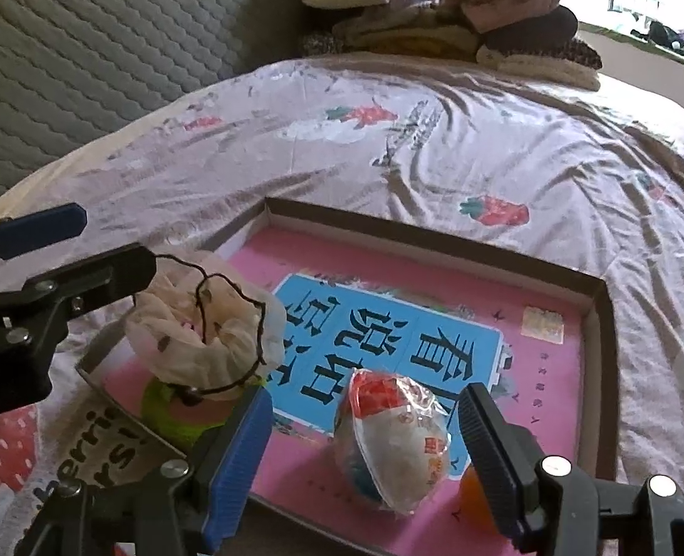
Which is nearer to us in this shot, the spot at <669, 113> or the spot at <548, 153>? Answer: The spot at <548, 153>.
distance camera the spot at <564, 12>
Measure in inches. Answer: 30.0 inches.
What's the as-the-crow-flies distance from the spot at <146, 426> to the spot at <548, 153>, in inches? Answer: 21.0 inches.
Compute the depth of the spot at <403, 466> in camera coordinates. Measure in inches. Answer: 5.5 inches.
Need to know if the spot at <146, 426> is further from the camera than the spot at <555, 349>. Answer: No.
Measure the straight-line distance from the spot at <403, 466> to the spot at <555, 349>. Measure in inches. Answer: 5.9 inches.
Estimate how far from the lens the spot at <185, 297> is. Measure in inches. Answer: 8.4 inches.
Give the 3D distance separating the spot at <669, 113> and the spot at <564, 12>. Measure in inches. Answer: 17.1 inches.
